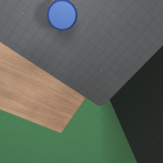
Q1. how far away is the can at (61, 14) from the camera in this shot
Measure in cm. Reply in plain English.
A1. From the viewpoint of this photo, the can at (61, 14) is 33.2 cm away.

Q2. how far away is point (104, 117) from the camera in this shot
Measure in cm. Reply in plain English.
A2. The z-distance from the camera to point (104, 117) is 162.0 cm.

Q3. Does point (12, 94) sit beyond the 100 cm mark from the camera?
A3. no

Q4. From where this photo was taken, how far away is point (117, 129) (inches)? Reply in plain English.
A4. Along the camera's viewing axis, point (117, 129) is 66.6 in out.

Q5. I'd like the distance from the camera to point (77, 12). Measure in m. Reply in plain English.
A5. Relative to the camera, point (77, 12) sits at a depth of 0.462 m.

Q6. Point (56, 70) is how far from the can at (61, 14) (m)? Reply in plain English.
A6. The real-world distance between the can at (61, 14) and point (56, 70) is approximately 0.211 m.

